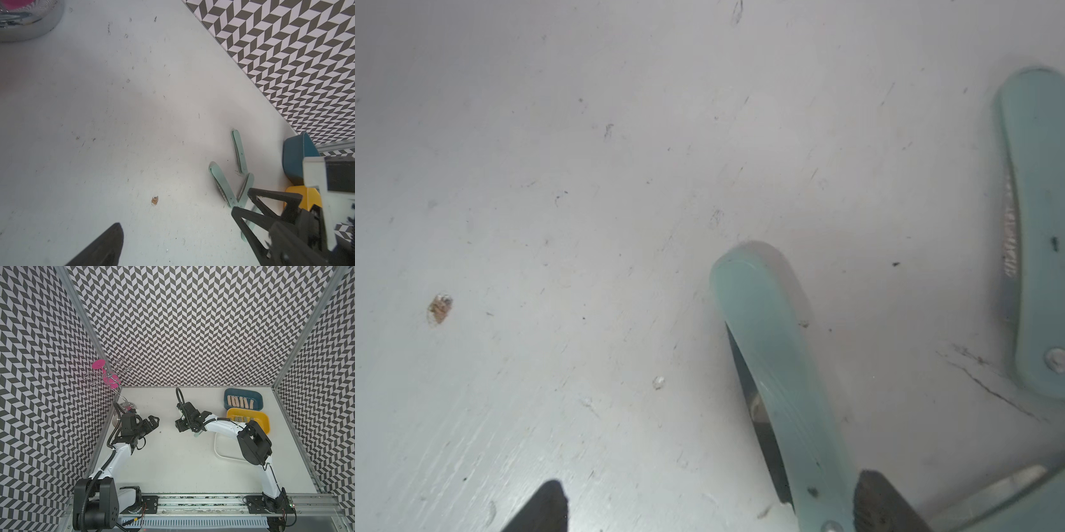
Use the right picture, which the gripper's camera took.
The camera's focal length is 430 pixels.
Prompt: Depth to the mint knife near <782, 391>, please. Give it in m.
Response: Roughly 0.146 metres from the viewpoint.

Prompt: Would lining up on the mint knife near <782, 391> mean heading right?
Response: yes

